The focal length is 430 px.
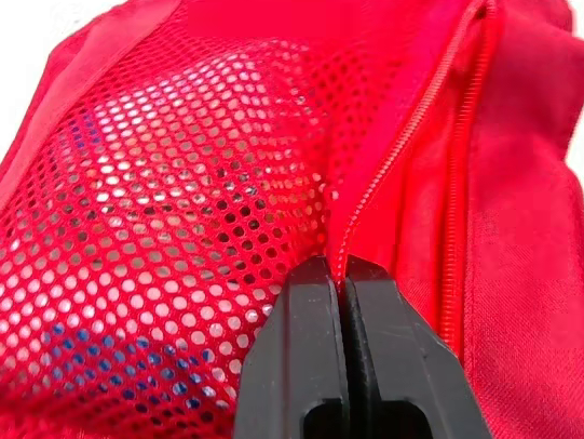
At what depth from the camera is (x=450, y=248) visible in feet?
0.338

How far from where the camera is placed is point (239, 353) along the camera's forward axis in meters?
0.086

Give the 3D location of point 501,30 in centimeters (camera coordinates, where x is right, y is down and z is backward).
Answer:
(6.1, -5.5, -12.3)

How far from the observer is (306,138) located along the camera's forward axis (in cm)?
11.2

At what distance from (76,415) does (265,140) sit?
0.248 feet

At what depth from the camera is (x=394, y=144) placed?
10.1cm

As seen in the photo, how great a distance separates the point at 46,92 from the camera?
0.507 ft

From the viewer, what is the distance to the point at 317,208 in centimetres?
10.3

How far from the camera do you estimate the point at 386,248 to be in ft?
0.341

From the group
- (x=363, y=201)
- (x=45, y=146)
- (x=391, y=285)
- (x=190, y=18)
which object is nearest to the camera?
(x=391, y=285)

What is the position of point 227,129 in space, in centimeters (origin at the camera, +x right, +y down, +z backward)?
(-1.7, -2.3, -11.2)

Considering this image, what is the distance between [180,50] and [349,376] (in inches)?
4.59

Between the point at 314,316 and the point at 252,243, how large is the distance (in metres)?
0.036

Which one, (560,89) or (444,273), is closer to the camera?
(444,273)

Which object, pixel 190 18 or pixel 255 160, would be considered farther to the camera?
pixel 190 18

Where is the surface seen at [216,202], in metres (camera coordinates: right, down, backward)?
(-0.018, -0.004, -0.103)

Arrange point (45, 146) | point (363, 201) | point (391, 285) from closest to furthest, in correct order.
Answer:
point (391, 285) → point (363, 201) → point (45, 146)

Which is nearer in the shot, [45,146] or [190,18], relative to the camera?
[45,146]

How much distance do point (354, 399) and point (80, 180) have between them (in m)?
0.085

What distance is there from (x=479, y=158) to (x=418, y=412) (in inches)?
3.25

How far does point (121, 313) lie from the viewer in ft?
0.294

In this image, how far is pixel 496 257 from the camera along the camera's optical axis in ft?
0.338

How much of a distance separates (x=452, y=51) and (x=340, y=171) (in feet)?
0.154
